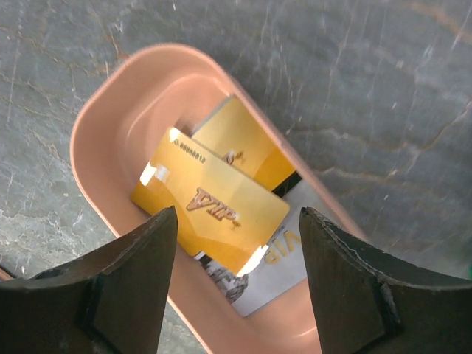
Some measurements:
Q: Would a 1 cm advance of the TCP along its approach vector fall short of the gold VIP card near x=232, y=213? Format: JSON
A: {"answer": true}
